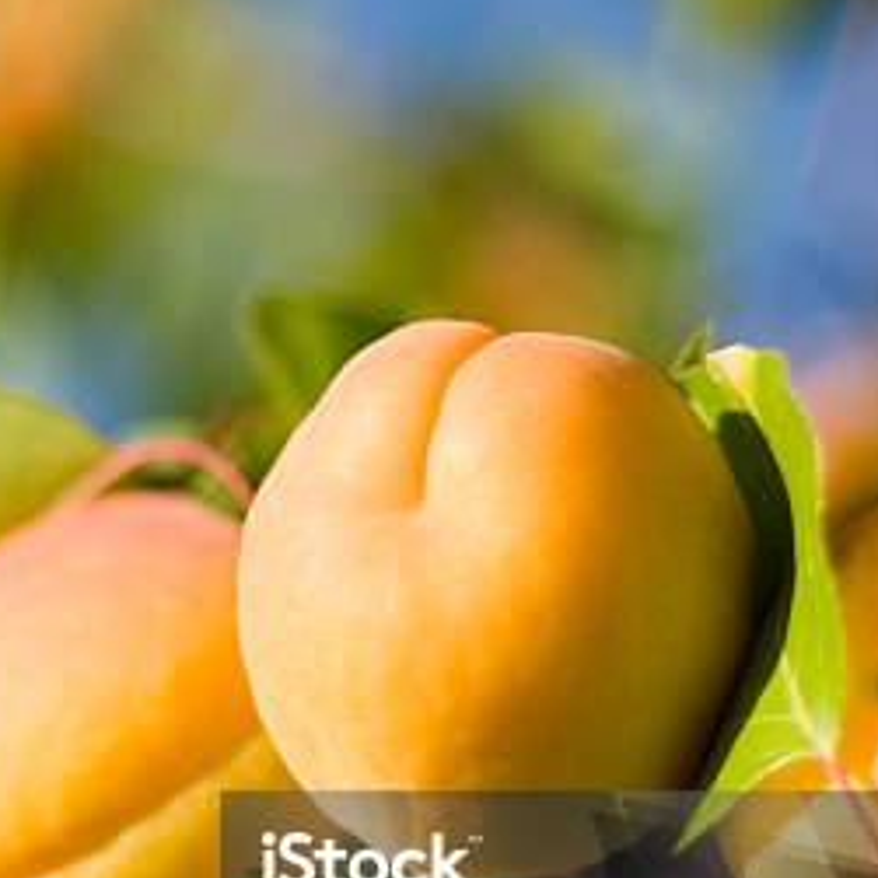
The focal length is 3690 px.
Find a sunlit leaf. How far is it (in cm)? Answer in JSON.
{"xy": [792, 575], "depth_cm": 34.0}
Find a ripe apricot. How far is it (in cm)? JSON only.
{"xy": [494, 571], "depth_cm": 33.5}
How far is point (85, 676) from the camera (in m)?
0.38
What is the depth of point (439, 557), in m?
0.34
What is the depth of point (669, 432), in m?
0.34
